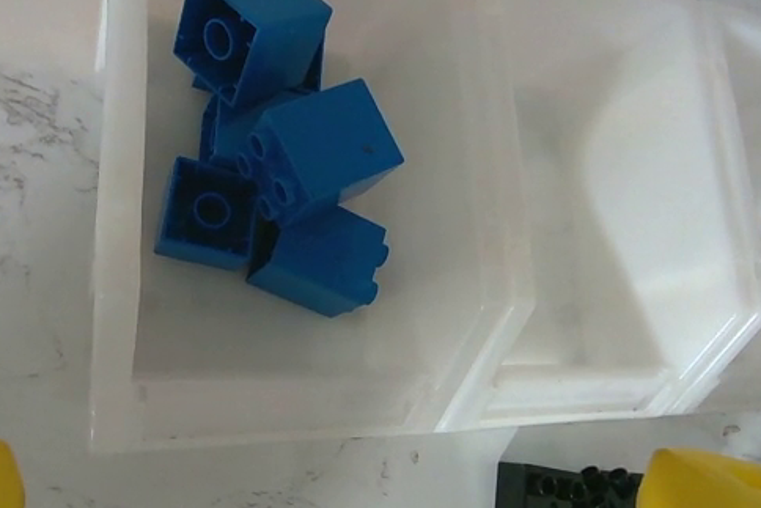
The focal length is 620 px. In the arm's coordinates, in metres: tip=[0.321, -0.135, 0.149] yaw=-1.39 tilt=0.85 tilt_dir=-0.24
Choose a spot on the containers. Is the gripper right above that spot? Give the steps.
Containers: pixel (296, 411)
Where the gripper would land: (165, 452)
Offset right in the image ≈ 0.034 m
Offset up in the image ≈ 0.014 m
Image right, in the arm's axes = (cos(yaw), sin(yaw)) = (cos(-1.39), sin(-1.39)) = (0.180, -0.984)
Image up, in the arm's axes = (-sin(yaw), cos(yaw)) = (0.984, 0.180)
Move = offset right · image right + offset up · image up = 0.034 · (0.180, -0.984) + 0.014 · (0.984, 0.180) = (0.020, -0.031) m
New position = tip + move = (0.321, -0.135) + (0.020, -0.031) = (0.341, -0.166) m
Length of the move = √(0.020² + (-0.031)²) = 0.037 m
Lined up (within 0.02 m)? 0.037 ≥ 0.02, so no
